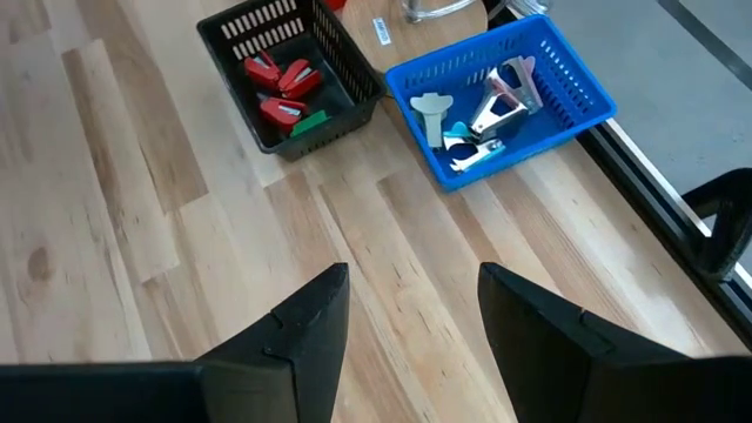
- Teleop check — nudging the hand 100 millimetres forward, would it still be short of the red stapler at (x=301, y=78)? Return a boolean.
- true
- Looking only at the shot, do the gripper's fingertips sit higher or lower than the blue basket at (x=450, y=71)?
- In the shot, the gripper's fingertips appear lower than the blue basket at (x=450, y=71).
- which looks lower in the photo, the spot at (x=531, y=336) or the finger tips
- The spot at (x=531, y=336) is lower in the photo.
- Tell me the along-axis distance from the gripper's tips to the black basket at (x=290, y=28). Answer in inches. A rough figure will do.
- In the pointing direction, the distance still to close between the jaws and the black basket at (x=290, y=28) is 13 inches.
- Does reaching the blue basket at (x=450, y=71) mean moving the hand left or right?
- With the gripper as reference, the blue basket at (x=450, y=71) sits to the right.
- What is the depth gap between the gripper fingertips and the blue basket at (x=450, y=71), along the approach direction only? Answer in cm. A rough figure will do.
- The along-axis distance from the fingertips to the blue basket at (x=450, y=71) works out to 27 centimetres.
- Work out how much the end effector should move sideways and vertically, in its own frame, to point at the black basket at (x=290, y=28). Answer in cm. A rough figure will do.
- Aligning the claw with the black basket at (x=290, y=28) in the gripper's frame takes 10 centimetres to the left and 9 centimetres up.
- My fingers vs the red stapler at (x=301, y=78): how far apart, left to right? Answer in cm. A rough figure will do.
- Taken left-right from the claw, the red stapler at (x=301, y=78) is located 9 centimetres to the left.
